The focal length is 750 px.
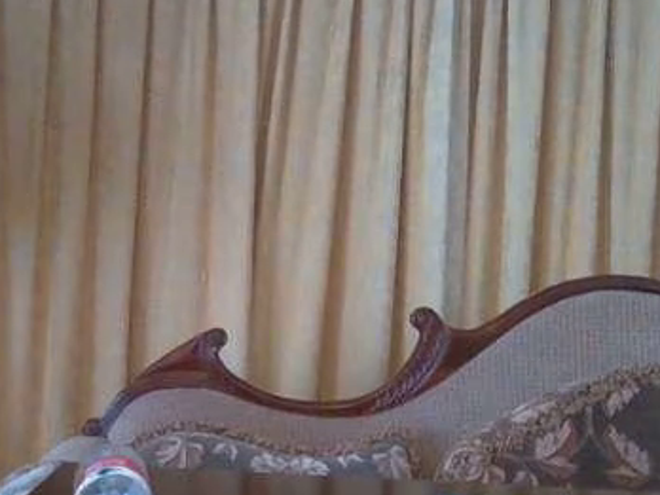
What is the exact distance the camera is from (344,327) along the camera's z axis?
99.66 inches

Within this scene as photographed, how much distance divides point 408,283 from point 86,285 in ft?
3.539

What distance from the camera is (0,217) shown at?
2410mm

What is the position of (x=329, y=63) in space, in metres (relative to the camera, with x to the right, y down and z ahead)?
(-0.012, -0.597, 2.560)

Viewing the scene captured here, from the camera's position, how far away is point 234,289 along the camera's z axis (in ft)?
8.086

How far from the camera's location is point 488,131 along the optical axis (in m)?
2.622

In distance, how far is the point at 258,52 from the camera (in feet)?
8.333

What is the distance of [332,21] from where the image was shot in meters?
2.572

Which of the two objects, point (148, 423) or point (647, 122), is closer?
point (148, 423)

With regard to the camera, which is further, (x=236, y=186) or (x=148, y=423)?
(x=236, y=186)

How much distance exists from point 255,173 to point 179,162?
256 mm

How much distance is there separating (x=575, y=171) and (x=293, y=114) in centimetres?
95.7

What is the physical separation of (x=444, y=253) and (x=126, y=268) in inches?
41.39

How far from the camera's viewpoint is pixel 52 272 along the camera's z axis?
2427 mm

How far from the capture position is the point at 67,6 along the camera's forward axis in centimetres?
247.7

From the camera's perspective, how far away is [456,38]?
2.587 meters

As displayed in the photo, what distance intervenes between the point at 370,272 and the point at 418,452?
2.686ft

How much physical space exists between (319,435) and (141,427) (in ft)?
1.476

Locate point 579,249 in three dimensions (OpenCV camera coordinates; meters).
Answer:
(0.823, 0.015, 2.641)

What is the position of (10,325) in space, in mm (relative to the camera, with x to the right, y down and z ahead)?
(-1077, 256, 2397)

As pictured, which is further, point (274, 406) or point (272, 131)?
point (272, 131)
